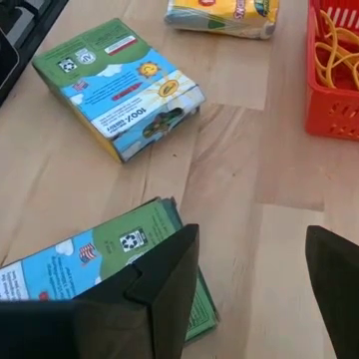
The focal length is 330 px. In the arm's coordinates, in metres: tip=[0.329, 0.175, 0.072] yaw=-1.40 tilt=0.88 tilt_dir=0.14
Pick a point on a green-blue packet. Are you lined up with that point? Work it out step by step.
Green-blue packet: at (78, 264)
Spot straight below the gripper: (240, 290)
Error right in the picture ≈ -0.083 m
Error up in the picture ≈ 0.006 m
Picture right, in the arm's axes = (cos(yaw), sin(yaw)) = (cos(-1.40), sin(-1.40)) = (0.170, -0.985)
Picture up, in the arm's axes = (-sin(yaw), cos(yaw)) = (0.985, 0.170)
Move = error right · picture right + error up · picture up = -0.083 · (0.170, -0.985) + 0.006 · (0.985, 0.170) = (-0.008, 0.083) m
New position = tip + move = (0.329, 0.175) + (-0.008, 0.083) = (0.321, 0.258) m
Length of the move = √((-0.008)² + 0.083²) = 0.083 m
Lined up (within 0.02 m)? 0.083 ≥ 0.02, so no
